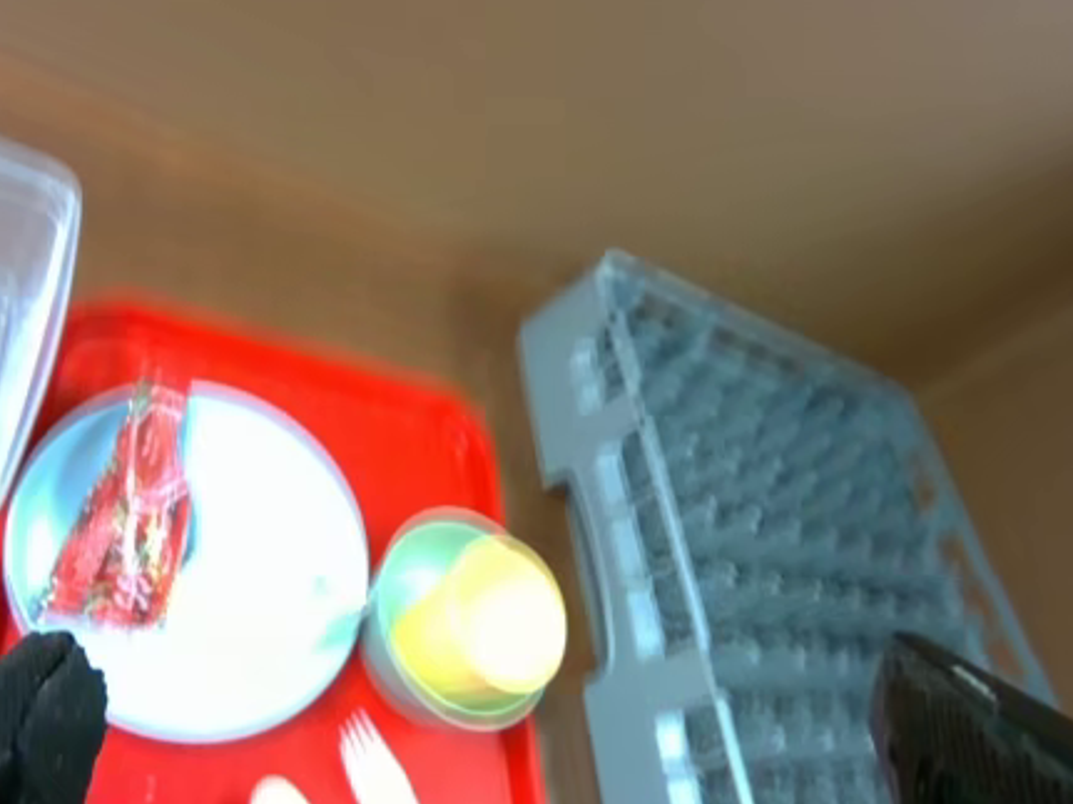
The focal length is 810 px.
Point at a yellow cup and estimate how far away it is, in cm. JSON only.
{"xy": [481, 633], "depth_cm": 40.7}
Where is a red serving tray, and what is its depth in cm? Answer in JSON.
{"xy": [404, 439], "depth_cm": 55.8}
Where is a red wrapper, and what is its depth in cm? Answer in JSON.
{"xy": [113, 581], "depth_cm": 38.4}
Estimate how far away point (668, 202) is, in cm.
70.5
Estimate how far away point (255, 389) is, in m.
0.505
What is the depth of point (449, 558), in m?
0.488
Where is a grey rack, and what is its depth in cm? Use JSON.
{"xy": [775, 536], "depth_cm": 65.3}
